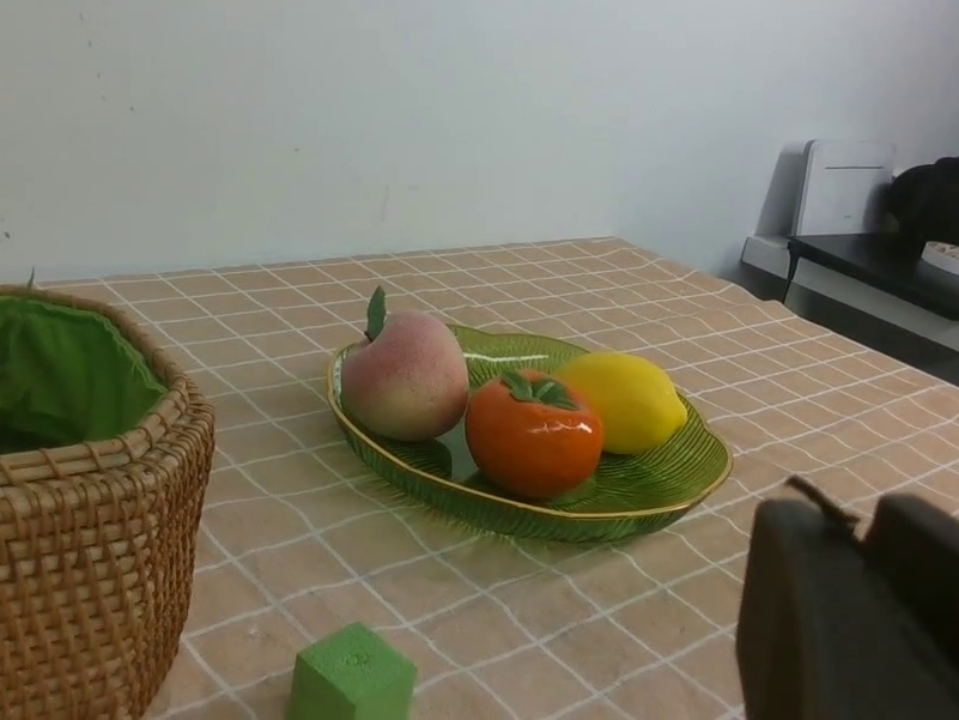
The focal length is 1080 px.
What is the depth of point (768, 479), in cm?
71.7
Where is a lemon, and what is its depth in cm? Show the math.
Location: (623, 382)
Endpoints: (595, 352), (657, 444)
Span in pixels = sqrt((657 - 595)**2 + (444 - 352)**2) = 111 px
True span ~ 7.0 cm
Depth = focal length * true span / span in pixels = 1080 * 7.0 / 111 = 68.1 cm
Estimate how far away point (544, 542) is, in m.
0.596
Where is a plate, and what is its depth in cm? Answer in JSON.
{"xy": [643, 488], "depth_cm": 64.7}
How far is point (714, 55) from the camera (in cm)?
122.5
